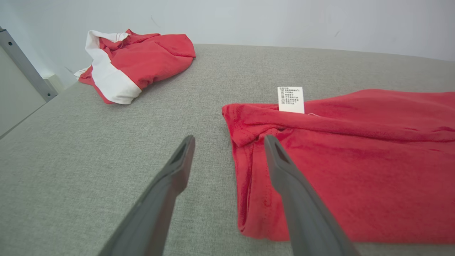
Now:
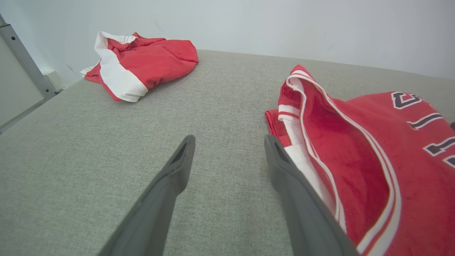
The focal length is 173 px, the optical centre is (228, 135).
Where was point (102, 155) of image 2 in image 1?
[94, 164]
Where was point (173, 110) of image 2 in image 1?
[169, 111]
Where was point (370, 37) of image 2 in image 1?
[380, 21]
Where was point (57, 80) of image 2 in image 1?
[58, 83]
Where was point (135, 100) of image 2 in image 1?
[128, 102]
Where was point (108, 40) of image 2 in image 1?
[99, 38]
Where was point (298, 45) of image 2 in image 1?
[302, 33]
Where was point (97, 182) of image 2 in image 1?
[88, 195]
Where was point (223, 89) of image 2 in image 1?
[222, 85]
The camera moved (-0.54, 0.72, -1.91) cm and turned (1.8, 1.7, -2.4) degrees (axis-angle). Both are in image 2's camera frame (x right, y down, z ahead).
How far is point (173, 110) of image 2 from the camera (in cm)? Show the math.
Same point in image 1: (169, 111)
Lens distortion: small
Corrected for the turn = (169, 111) rotated by (-1.8, -1.7, 2.4) degrees = (164, 114)
Disparity in x = 164 - 173 = -9 px, too small to triangulate
Depth: about 23.2 cm
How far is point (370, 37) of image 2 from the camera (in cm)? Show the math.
Same point in image 1: (380, 21)
Lens distortion: too large to triangulate
Depth: about 51.8 cm
